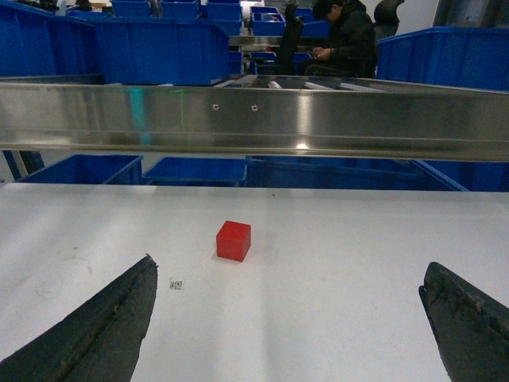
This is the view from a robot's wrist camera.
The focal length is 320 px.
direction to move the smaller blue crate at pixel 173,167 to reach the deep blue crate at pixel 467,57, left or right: right
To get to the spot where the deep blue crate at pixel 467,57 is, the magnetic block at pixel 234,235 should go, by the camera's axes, 59.0 cm right, 43.3 cm up and 47.5 cm forward.
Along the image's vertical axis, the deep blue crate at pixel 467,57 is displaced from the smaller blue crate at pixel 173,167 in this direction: up.
